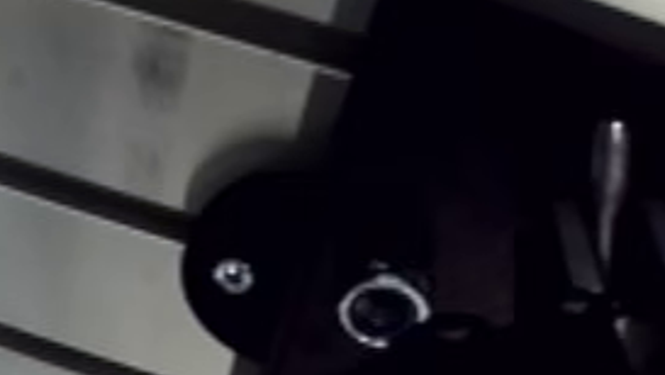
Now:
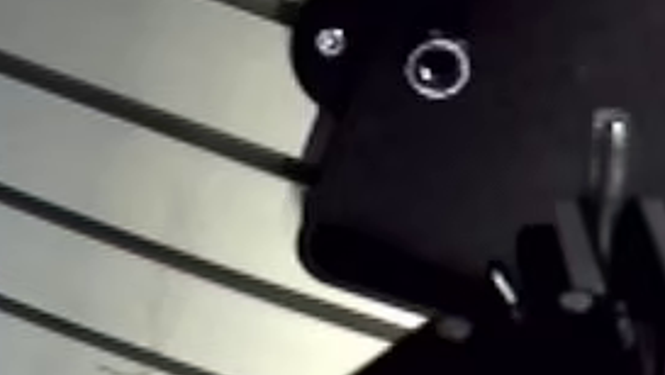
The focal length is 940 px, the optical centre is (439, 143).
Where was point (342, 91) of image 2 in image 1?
[260, 328]
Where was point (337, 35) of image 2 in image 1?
[241, 268]
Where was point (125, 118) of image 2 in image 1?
[4, 343]
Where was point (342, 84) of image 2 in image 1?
[259, 319]
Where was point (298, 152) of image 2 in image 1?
out of view
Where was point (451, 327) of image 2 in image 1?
on the gripper
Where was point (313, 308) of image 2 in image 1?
out of view
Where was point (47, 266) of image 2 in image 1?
out of view
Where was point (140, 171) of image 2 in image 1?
out of view
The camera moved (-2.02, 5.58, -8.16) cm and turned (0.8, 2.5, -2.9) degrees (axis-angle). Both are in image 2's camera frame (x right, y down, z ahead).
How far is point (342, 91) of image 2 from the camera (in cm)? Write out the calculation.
Match in image 1: (260, 328)
Lens distortion: small
With the camera's turn undone = (260, 328) rotated by (-0.8, -2.5, 2.9) degrees = (207, 333)
Shift in y = 333 - 91 = 242 px
Pixels from centre = 333 - 143 = 190 px
Depth = (focal length × move down - pixels from centre × move ahead) / shift = (940 × 5.58 - 190 × (-8.16)) / 242 = (5245.2 - (-1550.4)) / 242 = 6795.6 / 242 = 28.1 cm
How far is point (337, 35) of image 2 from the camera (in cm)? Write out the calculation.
Match in image 1: (241, 268)
Lens distortion: small
With the camera's turn undone = (241, 268) rotated by (-0.8, -2.5, 2.9) degrees = (191, 271)
Shift in y = 271 - 35 = 236 px
Pixels from centre = 271 - 143 = 128 px
Depth = (focal length × move down - pixels from centre × move ahead) / shift = (940 × 5.58 - 128 × (-8.16)) / 236 = (5245.2 - (-1044.48)) / 236 = 6289.68 / 236 = 26.7 cm
